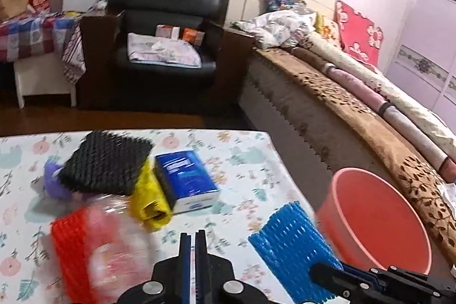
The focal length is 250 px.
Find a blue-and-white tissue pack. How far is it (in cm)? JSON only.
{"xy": [189, 189], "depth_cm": 26.2}
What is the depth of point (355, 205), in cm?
38.2
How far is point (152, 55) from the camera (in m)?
1.12
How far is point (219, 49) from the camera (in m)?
1.17
